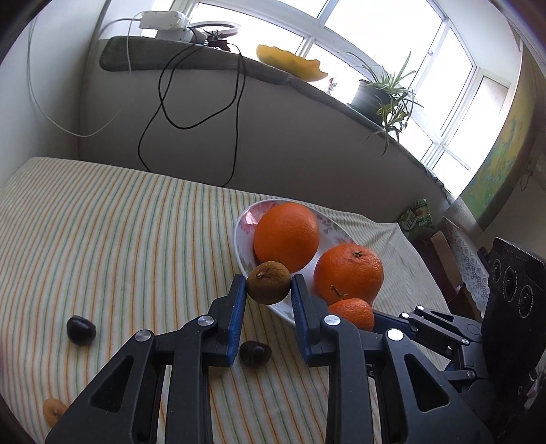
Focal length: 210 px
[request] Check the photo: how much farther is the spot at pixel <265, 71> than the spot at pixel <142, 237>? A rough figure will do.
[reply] 17 centimeters
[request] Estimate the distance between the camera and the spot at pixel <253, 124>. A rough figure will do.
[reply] 44 centimeters
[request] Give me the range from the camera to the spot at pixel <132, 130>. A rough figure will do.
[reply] 36 centimeters
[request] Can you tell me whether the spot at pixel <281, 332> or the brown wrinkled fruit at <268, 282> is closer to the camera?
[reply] the brown wrinkled fruit at <268, 282>
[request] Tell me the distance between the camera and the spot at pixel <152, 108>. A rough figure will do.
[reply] 34 centimeters
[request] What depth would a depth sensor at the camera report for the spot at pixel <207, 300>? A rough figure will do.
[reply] 17 centimeters
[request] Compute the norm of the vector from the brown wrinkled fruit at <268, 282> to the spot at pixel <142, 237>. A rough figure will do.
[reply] 14 centimeters
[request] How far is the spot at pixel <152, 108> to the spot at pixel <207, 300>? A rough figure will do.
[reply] 41 centimeters
